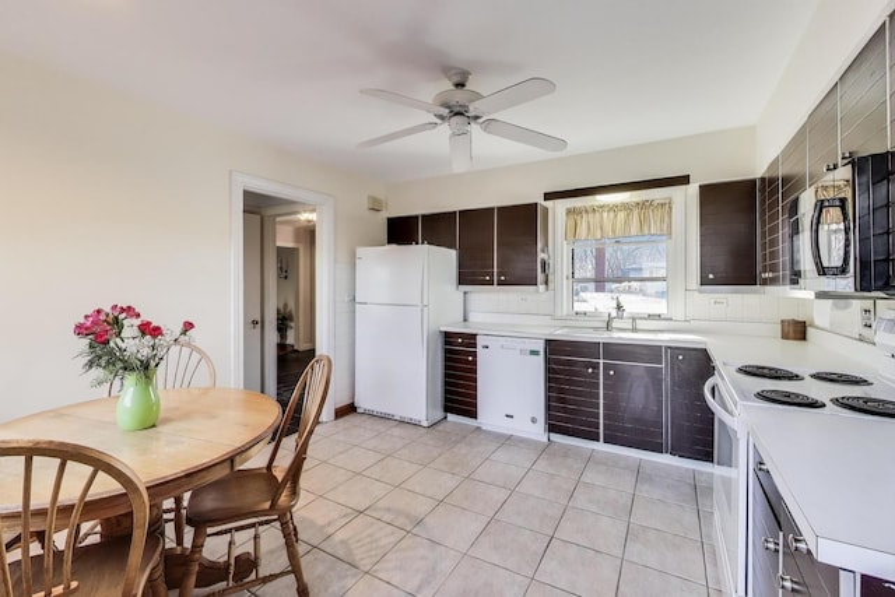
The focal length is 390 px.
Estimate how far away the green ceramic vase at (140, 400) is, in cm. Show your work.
Opposite edges: (137, 372), (137, 430)
Physical size ≈ 22.7 cm
Size in pixels = 430 - 372 = 58 px
Depth = focal length × physical size / size in pixels = 390 × 22.7 / 58 = 152.6 cm
